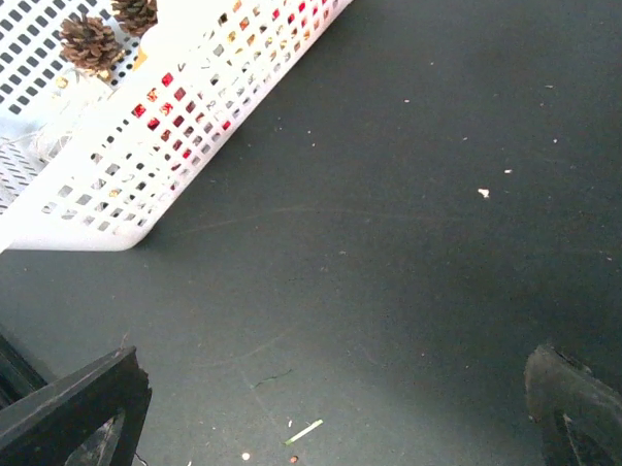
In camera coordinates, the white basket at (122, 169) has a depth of 21.3cm.
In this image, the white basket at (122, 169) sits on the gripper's left.
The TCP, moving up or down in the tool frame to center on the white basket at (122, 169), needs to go 0.6cm up.
